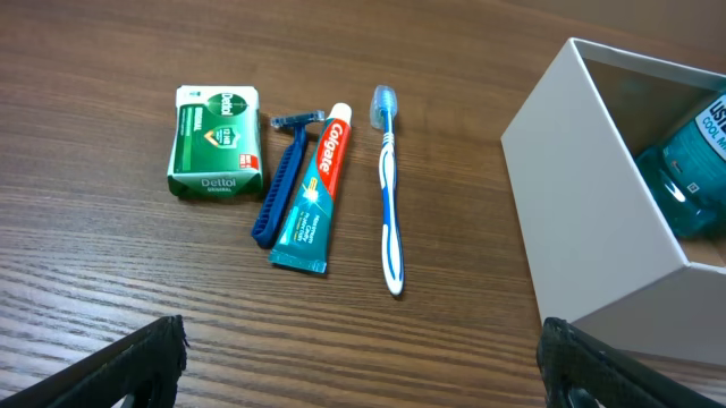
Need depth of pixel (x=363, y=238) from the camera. Maybe 25.2 cm.
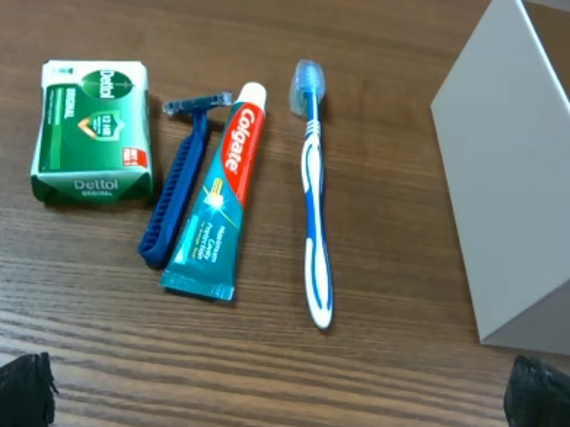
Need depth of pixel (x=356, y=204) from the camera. Maybe 28.4 cm.
